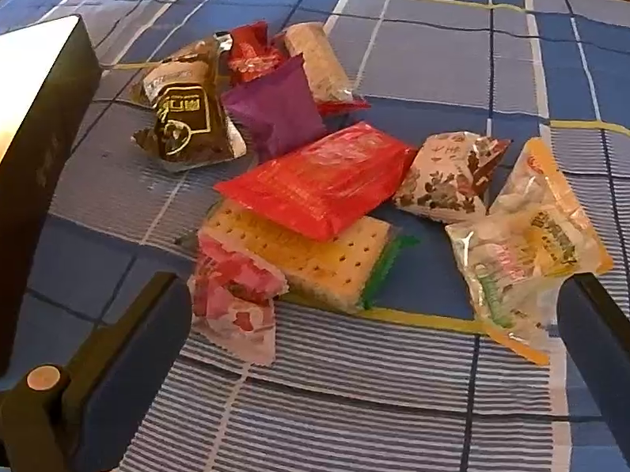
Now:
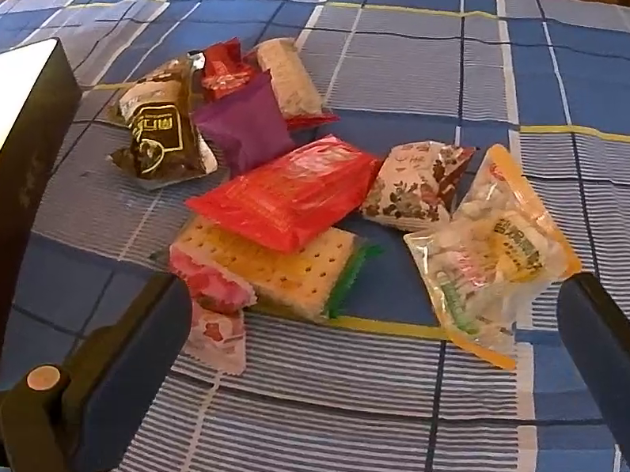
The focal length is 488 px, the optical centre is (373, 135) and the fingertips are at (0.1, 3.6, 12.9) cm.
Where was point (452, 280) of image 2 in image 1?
[490, 273]
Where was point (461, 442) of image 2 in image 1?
[496, 437]
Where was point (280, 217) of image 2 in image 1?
[314, 204]
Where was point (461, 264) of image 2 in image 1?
[500, 257]
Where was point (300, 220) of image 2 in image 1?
[334, 208]
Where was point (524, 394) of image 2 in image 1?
[557, 389]
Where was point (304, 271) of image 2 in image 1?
[338, 260]
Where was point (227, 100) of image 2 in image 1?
[257, 83]
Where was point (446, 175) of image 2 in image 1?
[480, 166]
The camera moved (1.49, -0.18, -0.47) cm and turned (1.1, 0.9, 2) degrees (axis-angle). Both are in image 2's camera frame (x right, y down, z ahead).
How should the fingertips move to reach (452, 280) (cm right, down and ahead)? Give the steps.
Same point in image 1: (490, 273)
Lens distortion: too large to triangulate
Depth by eye: about 19.9 cm
Right of the camera: about 3.3 cm
Down from the camera: about 6.2 cm
Offset = (right, down, depth) - fingertips = (3.3, 6.2, 19.9) - (0.1, 3.6, 12.9) = (3.2, 2.6, 7.0) cm
Between the fingers? no
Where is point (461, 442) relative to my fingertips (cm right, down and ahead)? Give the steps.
Same point in image 1: (496, 437)
Lens distortion: too large to triangulate
Depth by eye: about 16.6 cm
Right of the camera: about 3.6 cm
Down from the camera: about 12.4 cm
Offset = (right, down, depth) - fingertips = (3.6, 12.4, 16.6) - (0.1, 3.6, 12.9) = (3.5, 8.8, 3.7) cm
Between the fingers? no
